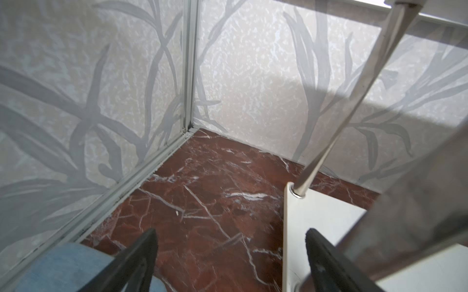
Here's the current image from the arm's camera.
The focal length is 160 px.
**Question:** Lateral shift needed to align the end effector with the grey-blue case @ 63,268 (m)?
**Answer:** 0.192 metres to the left

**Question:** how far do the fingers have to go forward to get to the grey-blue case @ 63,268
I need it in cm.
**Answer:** 5.0 centimetres

